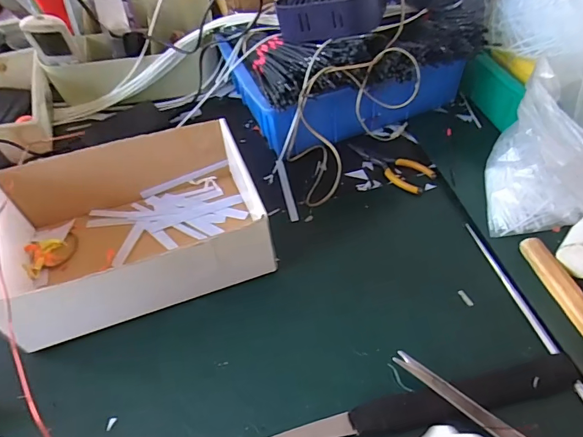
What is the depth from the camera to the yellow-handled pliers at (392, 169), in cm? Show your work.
Edge pixels: (349, 143), (434, 179)
Actual size across the view ≈ 11.6 cm
Apparent size = √((434 - 349)² + (179 - 143)²) = 92 px
Focal length ≈ 420 px
Distance from the camera = focal length · actual size / apparent size = 420 · 11.6 / 92 = 53.0 cm
